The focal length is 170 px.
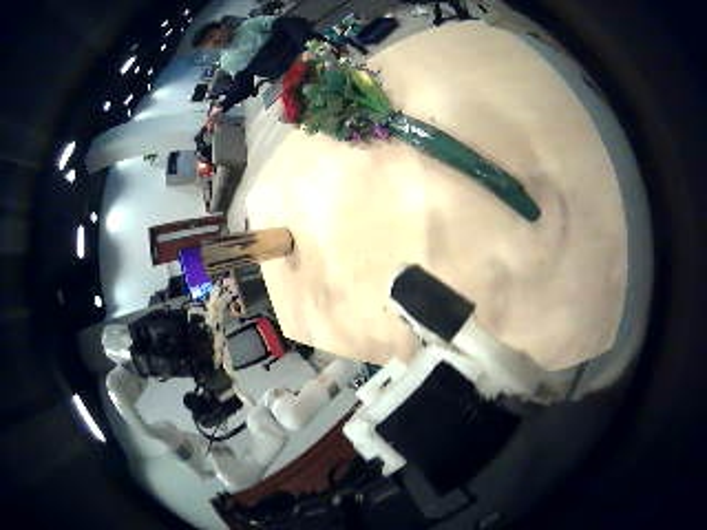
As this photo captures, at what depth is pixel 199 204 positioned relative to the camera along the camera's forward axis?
9.032 feet

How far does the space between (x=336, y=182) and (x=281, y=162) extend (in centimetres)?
28.3

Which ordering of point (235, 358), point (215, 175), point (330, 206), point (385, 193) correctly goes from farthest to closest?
point (215, 175) → point (235, 358) → point (330, 206) → point (385, 193)

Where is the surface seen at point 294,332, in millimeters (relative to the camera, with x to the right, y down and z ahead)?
(-243, 321, 704)

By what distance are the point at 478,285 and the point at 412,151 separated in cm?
26.3

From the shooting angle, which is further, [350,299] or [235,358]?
[235,358]

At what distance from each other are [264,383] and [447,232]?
242.2 cm

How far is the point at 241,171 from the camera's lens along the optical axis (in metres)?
2.290

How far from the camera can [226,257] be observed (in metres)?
0.383

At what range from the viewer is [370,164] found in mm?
315

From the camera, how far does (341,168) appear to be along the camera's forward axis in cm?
36.2

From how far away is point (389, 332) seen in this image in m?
0.375

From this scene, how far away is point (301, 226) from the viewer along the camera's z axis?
49.9 cm

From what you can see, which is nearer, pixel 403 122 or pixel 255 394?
pixel 403 122

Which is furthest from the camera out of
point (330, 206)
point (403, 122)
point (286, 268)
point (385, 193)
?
point (286, 268)

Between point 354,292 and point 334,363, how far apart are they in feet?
0.972

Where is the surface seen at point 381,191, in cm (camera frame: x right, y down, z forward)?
(6.4, -14.0, 31.6)

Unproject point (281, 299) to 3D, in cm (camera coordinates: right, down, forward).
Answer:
(-29.7, 16.8, 70.4)

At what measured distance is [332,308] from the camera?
0.491m

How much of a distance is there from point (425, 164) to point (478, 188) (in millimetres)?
99

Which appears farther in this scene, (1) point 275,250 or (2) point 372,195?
(1) point 275,250

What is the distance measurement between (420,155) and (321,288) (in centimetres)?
42.3

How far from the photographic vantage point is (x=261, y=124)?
1.714 metres
